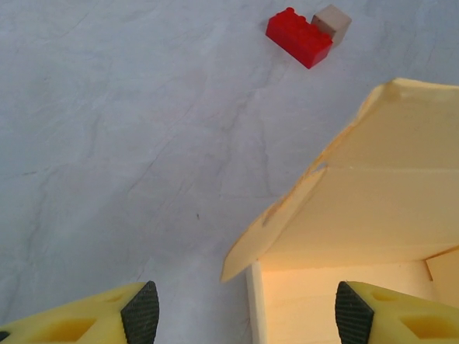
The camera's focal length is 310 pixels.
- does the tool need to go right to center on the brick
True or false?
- True.
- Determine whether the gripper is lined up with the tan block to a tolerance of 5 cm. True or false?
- False.
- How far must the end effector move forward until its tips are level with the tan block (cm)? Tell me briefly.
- About 27.6 cm.
